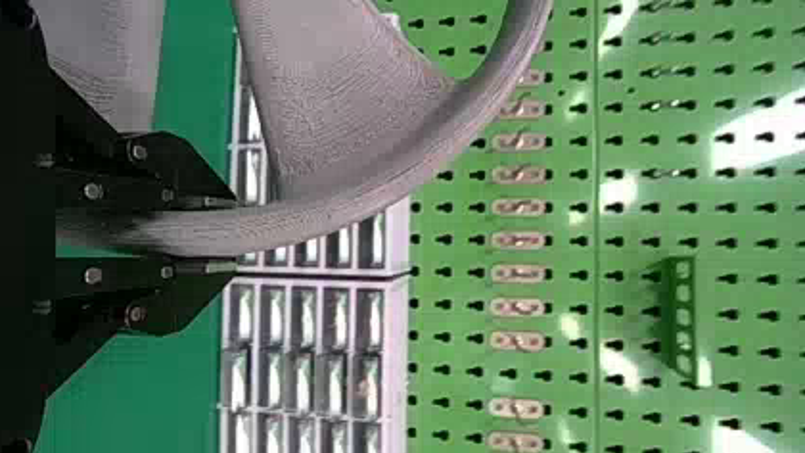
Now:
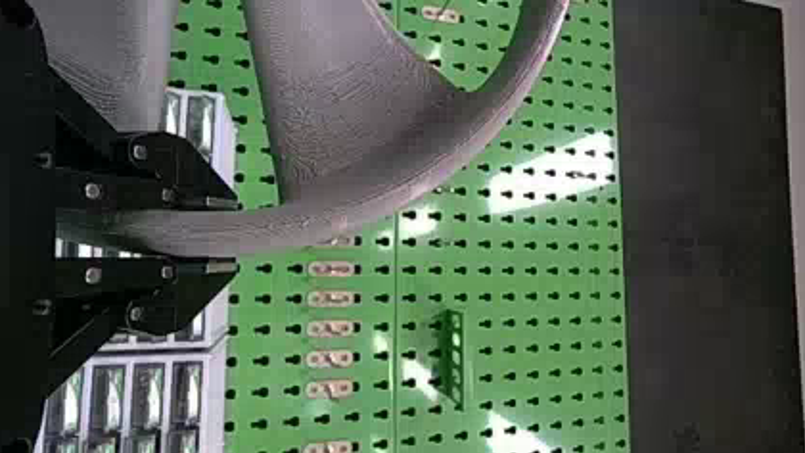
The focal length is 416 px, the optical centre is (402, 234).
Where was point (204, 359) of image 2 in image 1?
[384, 288]
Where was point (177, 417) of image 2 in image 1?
[361, 343]
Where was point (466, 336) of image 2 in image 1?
[699, 291]
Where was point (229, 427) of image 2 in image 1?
[412, 368]
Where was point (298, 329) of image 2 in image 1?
[481, 273]
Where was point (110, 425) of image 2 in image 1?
[305, 341]
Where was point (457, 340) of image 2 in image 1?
[685, 294]
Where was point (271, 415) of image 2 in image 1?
[454, 361]
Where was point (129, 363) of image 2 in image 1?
[319, 286]
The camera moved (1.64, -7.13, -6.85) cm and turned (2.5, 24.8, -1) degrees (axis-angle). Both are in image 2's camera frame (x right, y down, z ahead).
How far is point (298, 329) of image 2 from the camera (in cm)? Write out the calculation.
Match in image 1: (481, 273)
Lens distortion: small
With the camera's turn undone = (481, 273) rotated by (-2.5, -24.8, 1) degrees = (297, 292)
Disparity in y = 292 - 329 = -37 px
Pixels from centre = 292 - 234 = 58 px
Depth = (focal length × move down - pixels from centre × move ahead) / disparity = (416 × (-7.13) - 58 × (-6.85)) / (-37) = (-2966.08 - (-397.3)) / (-37) = -2568.78 / (-37) = 69.4 cm
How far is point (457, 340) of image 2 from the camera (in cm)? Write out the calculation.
Match in image 1: (685, 294)
Lens distortion: small
With the camera's turn undone = (685, 294) rotated by (-2.5, -24.8, 1) degrees = (471, 304)
Disparity in y = 304 - 340 = -36 px
Pixels from centre = 304 - 234 = 70 px
Depth = (focal length × move down - pixels from centre × move ahead) / disparity = (416 × (-7.13) - 70 × (-6.85)) / (-36) = (-2966.08 - (-479.5)) / (-36) = -2486.58 / (-36) = 69.1 cm
